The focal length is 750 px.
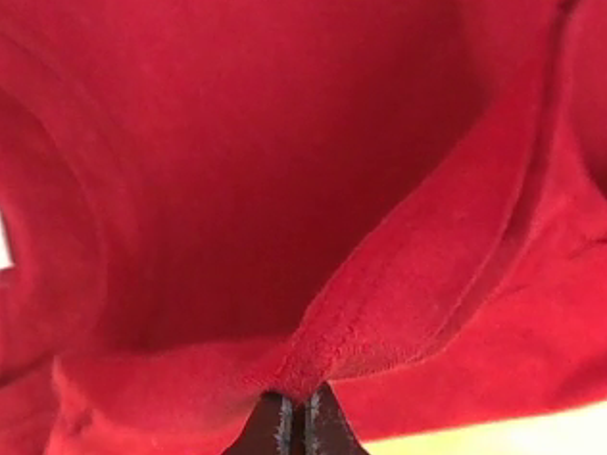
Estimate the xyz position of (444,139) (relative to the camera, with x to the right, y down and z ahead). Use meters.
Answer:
(0.057, -0.035, 0.308)

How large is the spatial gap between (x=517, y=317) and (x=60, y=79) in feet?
0.693

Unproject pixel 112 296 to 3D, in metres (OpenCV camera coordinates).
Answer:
(-0.081, 0.029, 0.315)

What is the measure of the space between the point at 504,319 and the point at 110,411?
16.7cm

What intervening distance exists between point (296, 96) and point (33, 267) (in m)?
0.133

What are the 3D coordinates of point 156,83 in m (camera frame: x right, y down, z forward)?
(-0.059, -0.058, 0.309)

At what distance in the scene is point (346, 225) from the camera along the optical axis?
1.035 ft

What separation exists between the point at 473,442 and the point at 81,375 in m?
0.176

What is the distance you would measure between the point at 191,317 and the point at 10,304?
79mm

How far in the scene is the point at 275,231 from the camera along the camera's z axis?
0.316 m

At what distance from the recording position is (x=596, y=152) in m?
0.307

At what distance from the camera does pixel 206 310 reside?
0.320m

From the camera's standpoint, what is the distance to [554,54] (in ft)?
0.982

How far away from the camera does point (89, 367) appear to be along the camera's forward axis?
31.2 cm

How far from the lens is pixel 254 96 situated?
0.309m

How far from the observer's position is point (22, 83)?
31.0 centimetres

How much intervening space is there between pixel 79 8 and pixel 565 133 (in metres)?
0.198

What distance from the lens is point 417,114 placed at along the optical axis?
308mm
